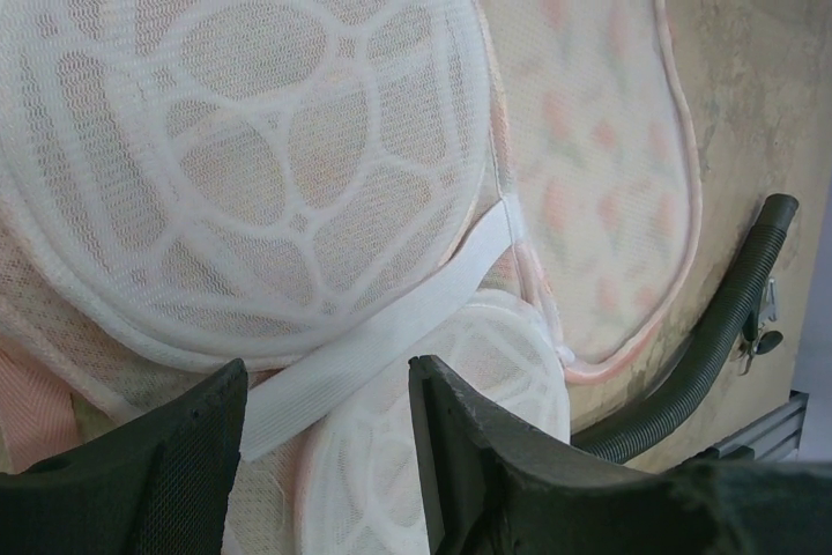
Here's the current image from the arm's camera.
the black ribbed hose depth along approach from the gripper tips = 5cm
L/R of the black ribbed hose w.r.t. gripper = right
